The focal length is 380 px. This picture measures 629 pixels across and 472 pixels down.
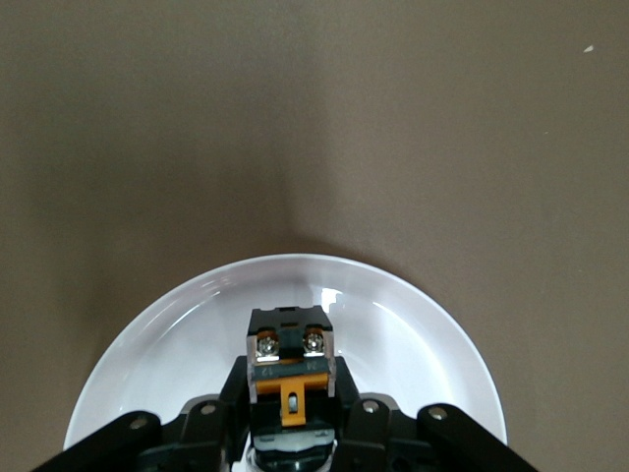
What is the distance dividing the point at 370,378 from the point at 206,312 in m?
0.078

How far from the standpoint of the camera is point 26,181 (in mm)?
158

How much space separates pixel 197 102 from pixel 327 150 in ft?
0.198

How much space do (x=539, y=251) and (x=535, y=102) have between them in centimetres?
7.1

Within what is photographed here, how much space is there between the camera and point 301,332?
0.131 metres

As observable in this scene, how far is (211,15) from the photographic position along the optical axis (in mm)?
163

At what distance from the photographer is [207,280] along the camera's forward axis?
153 mm

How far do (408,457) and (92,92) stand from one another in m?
0.180

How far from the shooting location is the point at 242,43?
0.540ft

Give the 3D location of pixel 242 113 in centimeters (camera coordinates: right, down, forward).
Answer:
(-3.3, -5.4, 16.6)

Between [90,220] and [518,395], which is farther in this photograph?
[518,395]

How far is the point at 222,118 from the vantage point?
0.542 feet

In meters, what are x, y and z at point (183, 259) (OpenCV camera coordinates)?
(-0.058, 0.009, 0.166)

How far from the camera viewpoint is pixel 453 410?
0.112 metres

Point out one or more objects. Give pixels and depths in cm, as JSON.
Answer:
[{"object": "orange switch", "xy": [291, 369], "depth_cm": 12.8}]

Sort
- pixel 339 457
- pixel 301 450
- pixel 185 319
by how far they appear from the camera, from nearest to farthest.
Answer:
pixel 339 457 < pixel 301 450 < pixel 185 319

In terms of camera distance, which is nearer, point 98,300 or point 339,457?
point 339,457

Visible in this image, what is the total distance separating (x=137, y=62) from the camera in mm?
161
